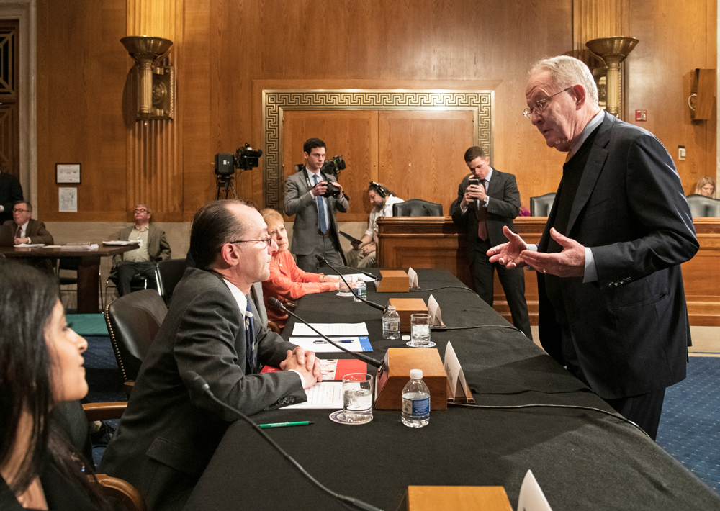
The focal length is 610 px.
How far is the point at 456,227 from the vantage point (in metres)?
5.29

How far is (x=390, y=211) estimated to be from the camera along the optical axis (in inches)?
266

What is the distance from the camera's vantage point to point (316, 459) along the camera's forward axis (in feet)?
3.89

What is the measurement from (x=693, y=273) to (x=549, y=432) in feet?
14.9

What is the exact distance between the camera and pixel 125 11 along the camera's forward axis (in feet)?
23.7

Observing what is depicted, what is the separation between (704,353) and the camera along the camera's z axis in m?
4.57

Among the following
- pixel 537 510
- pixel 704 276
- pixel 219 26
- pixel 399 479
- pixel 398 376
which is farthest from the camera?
pixel 219 26

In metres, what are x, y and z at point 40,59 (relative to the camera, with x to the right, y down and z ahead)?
(-3.78, -2.32, 7.25)

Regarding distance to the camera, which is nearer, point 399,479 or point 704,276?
point 399,479

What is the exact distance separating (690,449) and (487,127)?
16.8 feet

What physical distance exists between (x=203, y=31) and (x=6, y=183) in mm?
2781

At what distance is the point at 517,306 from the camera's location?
4.92 metres

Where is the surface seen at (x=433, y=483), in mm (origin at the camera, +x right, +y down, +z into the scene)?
(129, 402, 1081)

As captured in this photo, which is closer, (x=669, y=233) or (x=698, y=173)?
(x=669, y=233)

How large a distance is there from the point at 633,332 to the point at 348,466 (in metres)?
1.02

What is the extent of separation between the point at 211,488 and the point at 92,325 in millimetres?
4862

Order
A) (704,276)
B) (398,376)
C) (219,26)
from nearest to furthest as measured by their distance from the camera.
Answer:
(398,376)
(704,276)
(219,26)

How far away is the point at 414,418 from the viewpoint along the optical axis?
136 cm

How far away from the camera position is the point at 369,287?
140 inches

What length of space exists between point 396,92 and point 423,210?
5.28 feet

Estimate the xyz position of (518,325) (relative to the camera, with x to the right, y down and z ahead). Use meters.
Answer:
(1.28, 0.56, 4.93)

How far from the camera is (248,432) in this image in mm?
1321
